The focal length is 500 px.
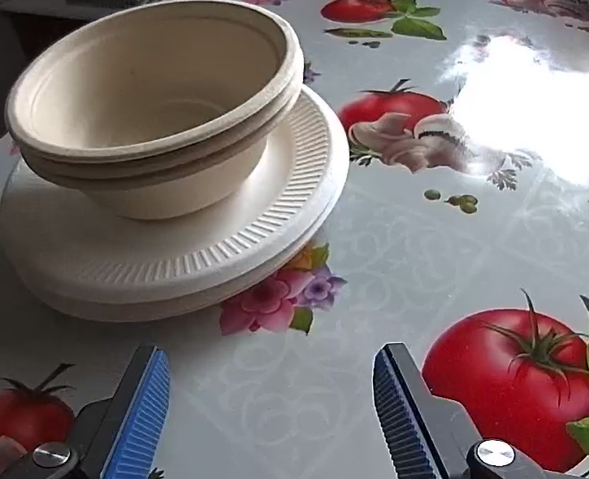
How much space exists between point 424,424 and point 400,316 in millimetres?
97

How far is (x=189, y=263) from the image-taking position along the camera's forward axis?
7.55 inches

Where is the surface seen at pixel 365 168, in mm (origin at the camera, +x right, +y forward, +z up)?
(36, 248, 35)

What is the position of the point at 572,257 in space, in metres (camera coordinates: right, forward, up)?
(0.118, 0.188, -0.008)

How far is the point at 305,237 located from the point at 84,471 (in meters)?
0.140

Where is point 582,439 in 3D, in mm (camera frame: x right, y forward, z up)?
(96, 136, -66)

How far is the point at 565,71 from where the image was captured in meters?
0.292

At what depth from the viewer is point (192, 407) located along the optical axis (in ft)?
0.554

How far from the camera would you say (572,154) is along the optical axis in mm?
234

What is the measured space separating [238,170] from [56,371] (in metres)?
0.114

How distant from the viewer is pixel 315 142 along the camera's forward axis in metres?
0.237

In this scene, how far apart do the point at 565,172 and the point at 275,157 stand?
0.148 meters

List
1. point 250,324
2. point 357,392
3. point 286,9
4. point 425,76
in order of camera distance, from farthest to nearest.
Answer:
1. point 286,9
2. point 425,76
3. point 250,324
4. point 357,392

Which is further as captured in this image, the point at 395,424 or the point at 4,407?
the point at 4,407

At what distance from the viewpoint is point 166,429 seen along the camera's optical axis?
0.534 ft

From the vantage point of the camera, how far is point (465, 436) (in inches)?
3.29

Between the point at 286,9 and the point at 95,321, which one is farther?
the point at 286,9

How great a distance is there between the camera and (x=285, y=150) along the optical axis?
24.3cm

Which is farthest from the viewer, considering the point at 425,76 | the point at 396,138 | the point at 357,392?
the point at 425,76

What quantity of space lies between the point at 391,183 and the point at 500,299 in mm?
82

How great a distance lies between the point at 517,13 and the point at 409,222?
10.85 inches

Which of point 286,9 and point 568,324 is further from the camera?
point 286,9

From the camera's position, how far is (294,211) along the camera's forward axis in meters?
0.205
